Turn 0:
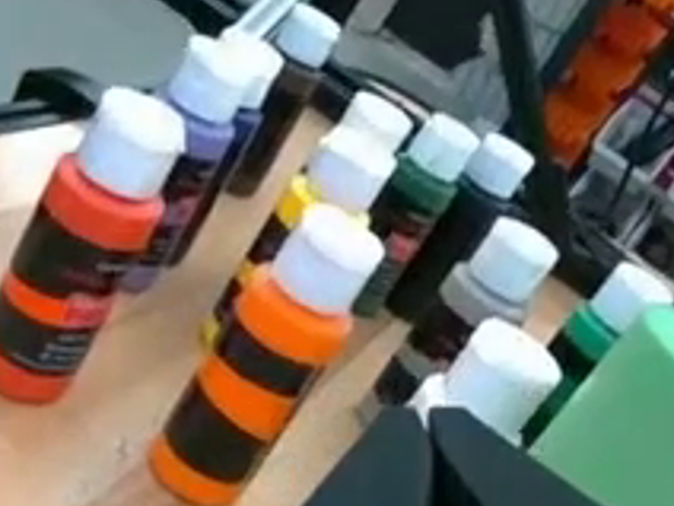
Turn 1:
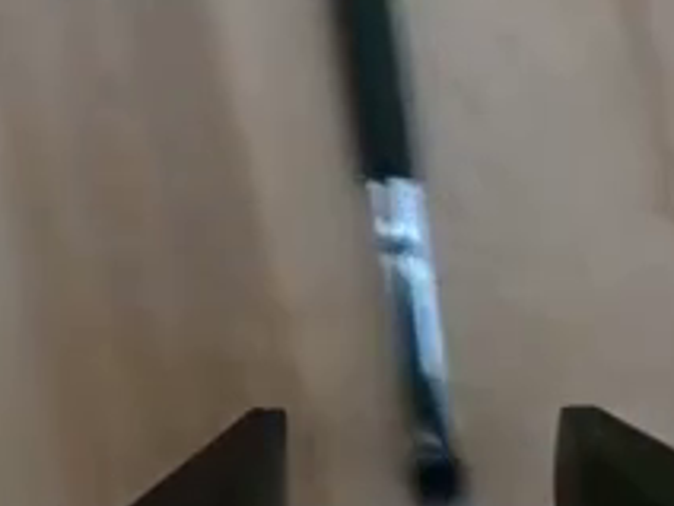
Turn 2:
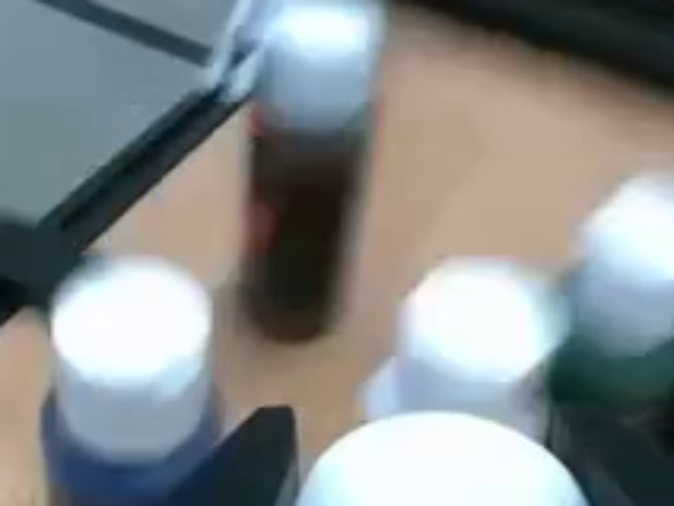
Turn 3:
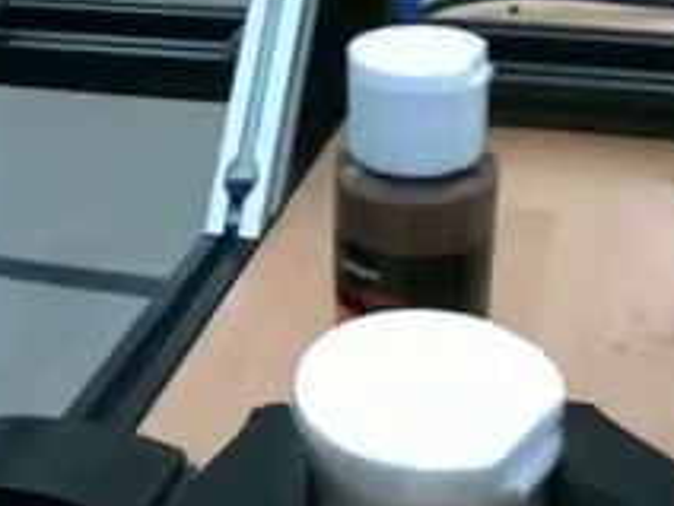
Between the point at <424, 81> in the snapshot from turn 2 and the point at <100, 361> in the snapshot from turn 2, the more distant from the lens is the point at <424, 81> in the snapshot from turn 2.
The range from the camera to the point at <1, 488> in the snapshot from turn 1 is 10.8 cm.
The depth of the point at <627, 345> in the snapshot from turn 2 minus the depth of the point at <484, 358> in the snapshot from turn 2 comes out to 3.7 cm.
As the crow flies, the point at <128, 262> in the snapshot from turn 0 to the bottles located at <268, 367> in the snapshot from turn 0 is 5.2 cm.
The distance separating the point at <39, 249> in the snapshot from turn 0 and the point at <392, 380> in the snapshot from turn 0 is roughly 16.1 cm.
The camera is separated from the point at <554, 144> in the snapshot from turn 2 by 39.7 cm.
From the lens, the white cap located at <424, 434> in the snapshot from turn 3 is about 9.5 cm away.
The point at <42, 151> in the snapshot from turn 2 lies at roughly 162.1 cm from the camera.
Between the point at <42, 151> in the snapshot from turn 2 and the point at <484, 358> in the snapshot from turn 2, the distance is 153.7 cm.
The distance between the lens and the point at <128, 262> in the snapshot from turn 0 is 30.6 cm.
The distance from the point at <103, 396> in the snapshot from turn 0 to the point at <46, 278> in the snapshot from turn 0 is 5.8 cm.
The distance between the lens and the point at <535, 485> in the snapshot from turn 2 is 9.9 cm.
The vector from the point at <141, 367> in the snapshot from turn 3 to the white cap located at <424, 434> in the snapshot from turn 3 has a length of 19.5 cm.
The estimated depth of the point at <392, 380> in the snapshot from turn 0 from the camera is 40.7 cm.
